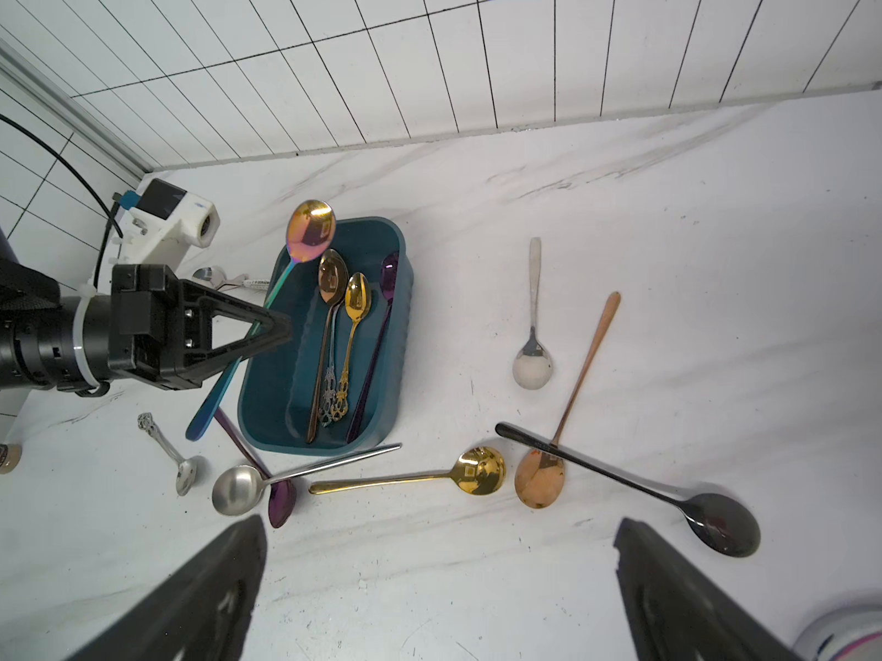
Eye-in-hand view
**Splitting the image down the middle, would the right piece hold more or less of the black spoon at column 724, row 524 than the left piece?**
More

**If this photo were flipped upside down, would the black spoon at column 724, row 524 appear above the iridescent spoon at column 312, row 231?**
Yes

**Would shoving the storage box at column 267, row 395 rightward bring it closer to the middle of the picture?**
Yes

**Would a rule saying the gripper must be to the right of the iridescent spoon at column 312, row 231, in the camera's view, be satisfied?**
Yes

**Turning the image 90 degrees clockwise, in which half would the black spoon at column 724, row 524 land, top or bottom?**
Bottom

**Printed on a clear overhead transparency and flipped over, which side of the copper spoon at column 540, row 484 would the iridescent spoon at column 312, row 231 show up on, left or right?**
Right

